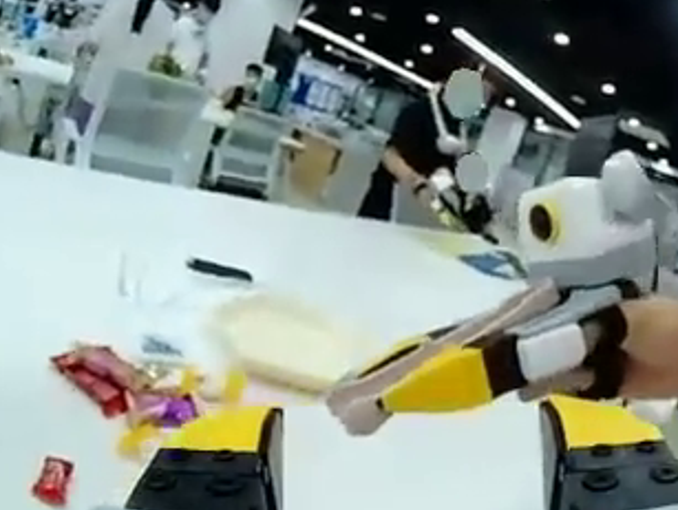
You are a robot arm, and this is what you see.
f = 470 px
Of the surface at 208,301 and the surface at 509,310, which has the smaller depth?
The surface at 509,310 is the nearer one.
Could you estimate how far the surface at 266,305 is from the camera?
Its depth is about 725 millimetres.
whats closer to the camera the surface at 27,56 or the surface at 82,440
The surface at 82,440 is closer.
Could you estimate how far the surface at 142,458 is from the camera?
369 millimetres or so.
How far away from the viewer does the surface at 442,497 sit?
About 446 millimetres.
